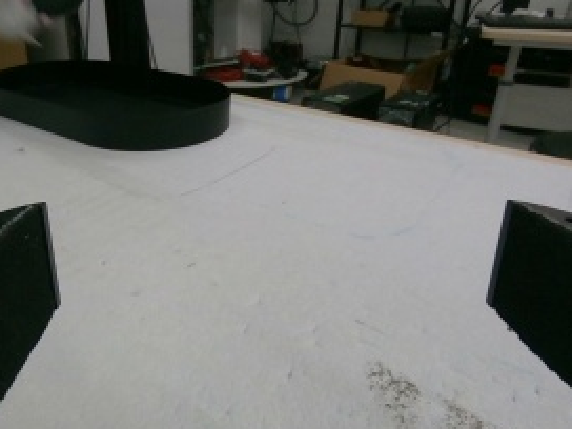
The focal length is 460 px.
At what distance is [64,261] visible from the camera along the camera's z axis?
22.1 centimetres

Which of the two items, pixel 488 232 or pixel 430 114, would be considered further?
pixel 430 114

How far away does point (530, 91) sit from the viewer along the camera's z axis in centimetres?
167.8

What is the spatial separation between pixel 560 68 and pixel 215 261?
2644 millimetres

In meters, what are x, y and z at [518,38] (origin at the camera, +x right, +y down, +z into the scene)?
(0.580, -0.445, 1.227)

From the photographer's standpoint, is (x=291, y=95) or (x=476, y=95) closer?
(x=476, y=95)

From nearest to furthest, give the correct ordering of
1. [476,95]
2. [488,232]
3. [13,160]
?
[488,232] → [13,160] → [476,95]

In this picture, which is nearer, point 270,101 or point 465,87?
point 270,101

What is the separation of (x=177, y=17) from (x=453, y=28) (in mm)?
1627

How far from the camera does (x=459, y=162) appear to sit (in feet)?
1.221

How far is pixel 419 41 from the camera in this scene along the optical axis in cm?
300.5

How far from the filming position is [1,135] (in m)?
0.378

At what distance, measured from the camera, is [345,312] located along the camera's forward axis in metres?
0.206

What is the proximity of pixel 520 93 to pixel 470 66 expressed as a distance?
3.390ft

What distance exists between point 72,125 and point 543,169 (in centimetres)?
37.5

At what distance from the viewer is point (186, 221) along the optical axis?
26.6cm

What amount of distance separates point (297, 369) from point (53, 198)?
0.198 metres

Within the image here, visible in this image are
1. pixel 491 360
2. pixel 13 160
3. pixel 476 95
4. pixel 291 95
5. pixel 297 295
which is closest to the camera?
pixel 491 360

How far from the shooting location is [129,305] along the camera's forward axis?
19.6 cm

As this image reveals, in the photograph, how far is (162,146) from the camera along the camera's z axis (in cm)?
36.4

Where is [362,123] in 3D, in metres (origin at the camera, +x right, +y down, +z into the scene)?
(0.072, -0.089, 0.455)

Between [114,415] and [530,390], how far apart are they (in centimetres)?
14.6

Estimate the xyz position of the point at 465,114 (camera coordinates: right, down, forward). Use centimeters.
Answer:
(100.7, -57.1, 274.3)
